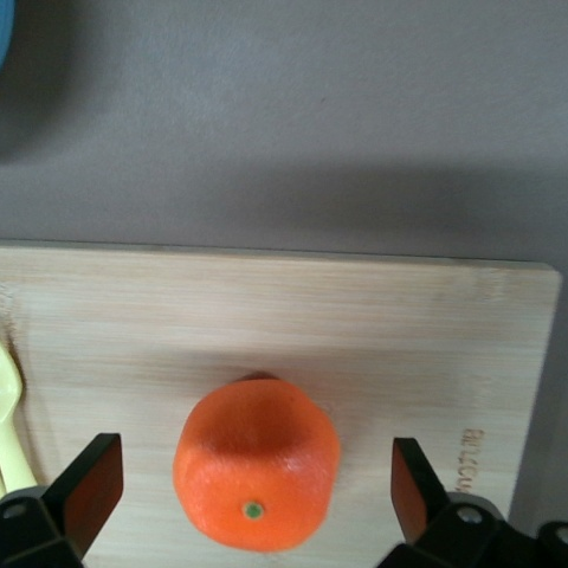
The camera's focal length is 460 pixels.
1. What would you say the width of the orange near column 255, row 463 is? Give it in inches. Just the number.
2.7
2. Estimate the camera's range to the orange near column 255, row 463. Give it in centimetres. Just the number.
18.0
